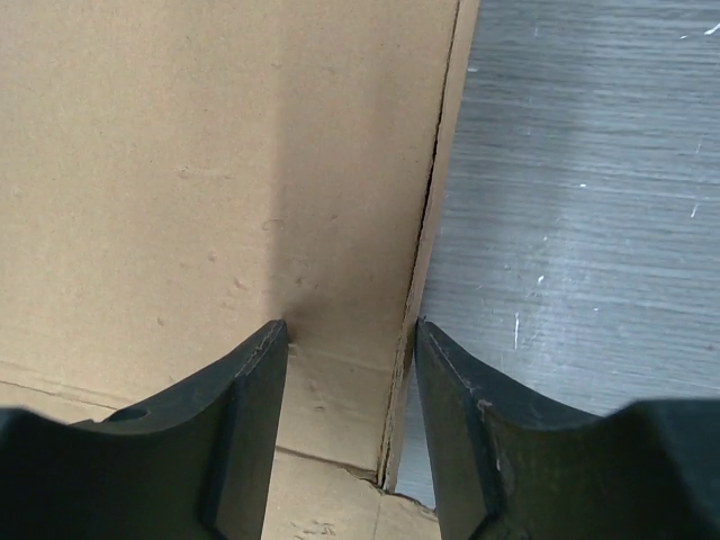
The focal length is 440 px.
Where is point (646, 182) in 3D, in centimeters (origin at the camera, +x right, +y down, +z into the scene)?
(11.6, -3.7, 17.4)

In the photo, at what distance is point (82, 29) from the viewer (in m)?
0.15

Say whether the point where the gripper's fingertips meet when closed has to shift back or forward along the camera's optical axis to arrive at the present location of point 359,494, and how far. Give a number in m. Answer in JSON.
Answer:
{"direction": "forward", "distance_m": 0.028}

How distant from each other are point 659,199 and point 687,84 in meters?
0.04

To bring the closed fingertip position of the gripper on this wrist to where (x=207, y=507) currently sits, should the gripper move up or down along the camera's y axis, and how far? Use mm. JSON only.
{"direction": "down", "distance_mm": 20}

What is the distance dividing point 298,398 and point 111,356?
76 mm

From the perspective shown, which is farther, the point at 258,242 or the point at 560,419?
the point at 258,242

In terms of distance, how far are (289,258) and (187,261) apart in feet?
0.12

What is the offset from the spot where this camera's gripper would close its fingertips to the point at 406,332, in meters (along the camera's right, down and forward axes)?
(0.021, 0.002, 0.008)

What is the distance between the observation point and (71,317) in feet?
0.56

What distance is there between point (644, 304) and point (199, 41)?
197 millimetres

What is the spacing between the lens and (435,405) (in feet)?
0.35

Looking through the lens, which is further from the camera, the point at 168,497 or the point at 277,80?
the point at 277,80

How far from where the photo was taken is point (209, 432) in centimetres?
7.2

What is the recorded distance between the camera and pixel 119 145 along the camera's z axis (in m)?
0.15

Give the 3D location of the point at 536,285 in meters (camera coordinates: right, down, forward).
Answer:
(0.078, 0.004, 0.189)

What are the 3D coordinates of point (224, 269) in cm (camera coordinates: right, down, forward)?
(-4.6, -0.2, 15.8)

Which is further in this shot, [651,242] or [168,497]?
[651,242]

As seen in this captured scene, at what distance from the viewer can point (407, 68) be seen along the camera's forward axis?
0.14 meters

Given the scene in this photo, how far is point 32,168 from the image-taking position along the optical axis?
0.16m

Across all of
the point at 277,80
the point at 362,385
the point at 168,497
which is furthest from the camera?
the point at 362,385

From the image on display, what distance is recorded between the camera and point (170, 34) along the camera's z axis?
0.469 feet

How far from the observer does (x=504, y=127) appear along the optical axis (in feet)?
0.58

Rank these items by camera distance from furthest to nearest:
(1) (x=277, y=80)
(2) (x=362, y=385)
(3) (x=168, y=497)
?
(2) (x=362, y=385) → (1) (x=277, y=80) → (3) (x=168, y=497)

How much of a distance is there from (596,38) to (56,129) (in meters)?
0.20

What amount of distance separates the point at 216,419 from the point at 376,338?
0.09 metres

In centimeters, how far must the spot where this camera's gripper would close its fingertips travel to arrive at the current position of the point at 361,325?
1.0
